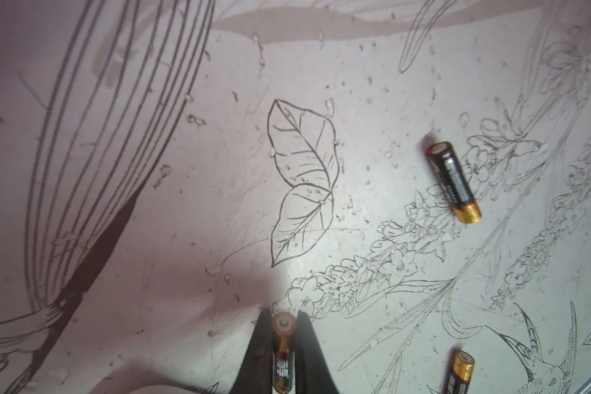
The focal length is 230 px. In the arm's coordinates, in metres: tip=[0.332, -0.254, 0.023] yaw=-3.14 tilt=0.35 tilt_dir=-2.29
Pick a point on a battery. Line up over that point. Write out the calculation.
Battery: pixel (440, 153)
Where the gripper would land: (281, 327)
Error right in the image: about 0.075 m
Error up in the image: about 0.067 m
Image right, in the arm's axes = (cos(yaw), sin(yaw)) = (cos(-3.14), sin(-3.14)) = (-1.000, -0.002)
Image up, in the arm's axes = (-sin(yaw), cos(yaw)) = (0.002, -1.000)
Move = error right * image right + error up * image up = 0.075 * (-1.000, -0.002) + 0.067 * (0.002, -1.000) = (-0.075, -0.067) m
Goal = tip + move = (0.332, -0.254) + (-0.075, -0.067) = (0.257, -0.321) m
Length of the move = sqrt((-0.075)^2 + (-0.067)^2) = 0.101 m
Already lined up (within 0.02 m)? 0.101 >= 0.02, so no
